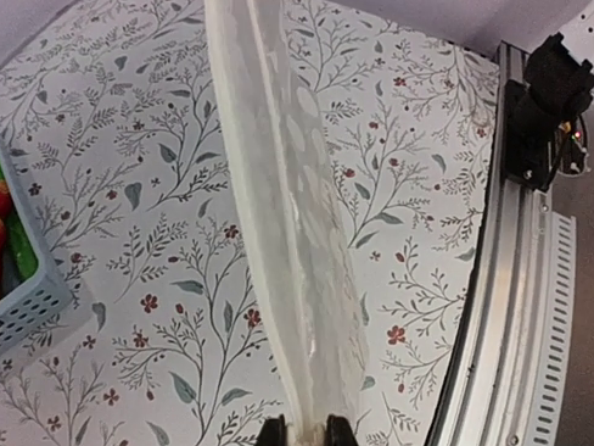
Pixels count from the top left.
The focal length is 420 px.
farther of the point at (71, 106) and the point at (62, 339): The point at (71, 106).
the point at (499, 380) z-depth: 346mm.
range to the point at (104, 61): 511mm.
